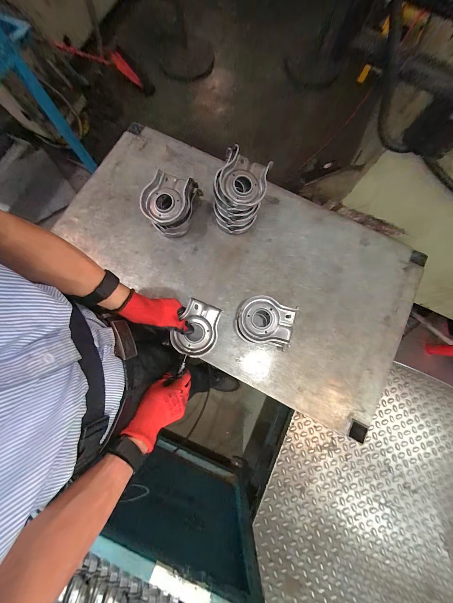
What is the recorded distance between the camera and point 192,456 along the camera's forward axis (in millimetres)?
1004

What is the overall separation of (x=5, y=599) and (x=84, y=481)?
0.099 metres

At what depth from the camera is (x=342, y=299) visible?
0.513m

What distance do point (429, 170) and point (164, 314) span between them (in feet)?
1.897

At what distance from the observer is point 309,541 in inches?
31.00

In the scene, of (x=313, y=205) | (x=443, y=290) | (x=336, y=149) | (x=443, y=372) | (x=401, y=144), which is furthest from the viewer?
(x=336, y=149)

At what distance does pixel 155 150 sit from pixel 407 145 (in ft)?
1.988

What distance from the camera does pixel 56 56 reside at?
1.266 m

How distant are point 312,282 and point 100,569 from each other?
108.4cm

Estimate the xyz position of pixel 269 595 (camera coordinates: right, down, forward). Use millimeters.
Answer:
(159, 1080, 761)

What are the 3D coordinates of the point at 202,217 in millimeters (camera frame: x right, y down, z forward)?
(-63, -220, 543)

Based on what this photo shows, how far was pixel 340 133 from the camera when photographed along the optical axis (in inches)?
37.39

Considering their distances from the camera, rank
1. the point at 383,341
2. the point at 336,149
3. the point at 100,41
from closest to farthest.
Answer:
the point at 383,341, the point at 336,149, the point at 100,41

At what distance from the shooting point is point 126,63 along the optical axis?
4.830ft

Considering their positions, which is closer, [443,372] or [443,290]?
[443,290]

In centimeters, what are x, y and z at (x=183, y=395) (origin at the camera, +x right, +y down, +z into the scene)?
(-8.7, 19.1, 42.0)

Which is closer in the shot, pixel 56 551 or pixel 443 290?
pixel 56 551

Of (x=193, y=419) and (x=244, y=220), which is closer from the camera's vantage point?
(x=244, y=220)

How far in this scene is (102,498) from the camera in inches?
11.13

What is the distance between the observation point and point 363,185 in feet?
1.638

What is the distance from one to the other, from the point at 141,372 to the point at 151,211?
0.356 meters

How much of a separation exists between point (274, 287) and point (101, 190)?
538mm

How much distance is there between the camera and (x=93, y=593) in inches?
25.11
